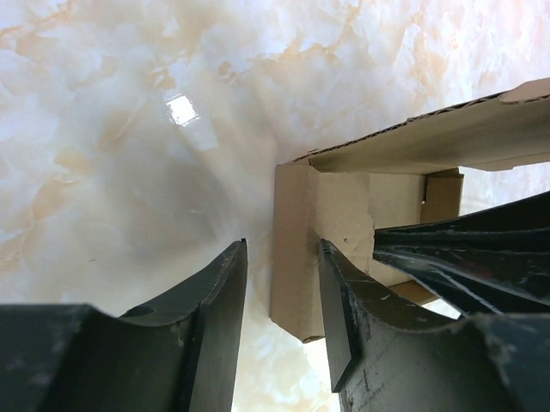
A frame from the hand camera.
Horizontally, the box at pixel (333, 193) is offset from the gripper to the right.
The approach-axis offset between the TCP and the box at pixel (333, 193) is 20 millimeters.
